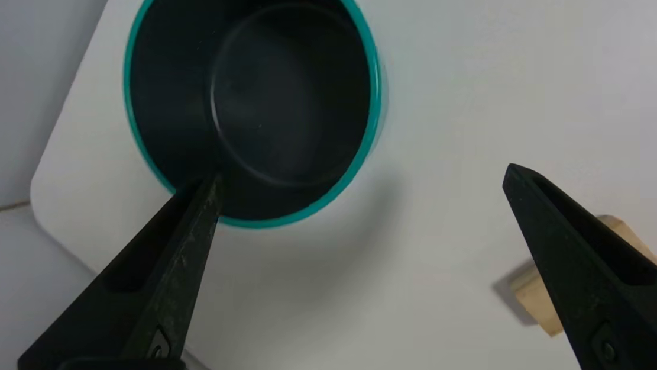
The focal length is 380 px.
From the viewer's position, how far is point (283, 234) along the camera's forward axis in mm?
239

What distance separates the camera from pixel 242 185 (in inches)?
8.37

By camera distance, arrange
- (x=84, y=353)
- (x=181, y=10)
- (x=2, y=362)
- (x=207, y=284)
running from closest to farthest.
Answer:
1. (x=84, y=353)
2. (x=181, y=10)
3. (x=2, y=362)
4. (x=207, y=284)

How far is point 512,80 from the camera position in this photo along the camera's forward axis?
188 mm

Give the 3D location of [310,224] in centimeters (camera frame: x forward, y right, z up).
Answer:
(23.3, -1.1, -2.4)

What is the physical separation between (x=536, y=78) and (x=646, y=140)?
5.9cm

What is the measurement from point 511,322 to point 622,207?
0.083 metres

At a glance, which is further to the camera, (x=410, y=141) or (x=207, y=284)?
(x=207, y=284)

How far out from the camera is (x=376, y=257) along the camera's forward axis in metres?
0.225

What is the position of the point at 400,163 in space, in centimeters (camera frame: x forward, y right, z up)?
(21.1, 4.0, 1.2)

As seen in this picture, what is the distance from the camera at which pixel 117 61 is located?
0.248 m

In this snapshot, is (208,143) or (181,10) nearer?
(181,10)

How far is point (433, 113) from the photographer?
0.201 metres

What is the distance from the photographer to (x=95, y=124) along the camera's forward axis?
10.32 inches

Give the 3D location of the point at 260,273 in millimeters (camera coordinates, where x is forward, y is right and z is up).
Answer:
(249, -44, -57)

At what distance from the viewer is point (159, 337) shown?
0.075m

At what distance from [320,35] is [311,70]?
1.9cm

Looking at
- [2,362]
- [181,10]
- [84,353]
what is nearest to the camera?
[84,353]

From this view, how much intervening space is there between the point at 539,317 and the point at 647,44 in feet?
0.456

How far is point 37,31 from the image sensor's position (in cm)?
21.7

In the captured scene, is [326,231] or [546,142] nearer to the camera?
[546,142]

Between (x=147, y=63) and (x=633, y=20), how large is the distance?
0.225 metres

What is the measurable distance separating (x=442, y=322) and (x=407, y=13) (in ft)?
0.567
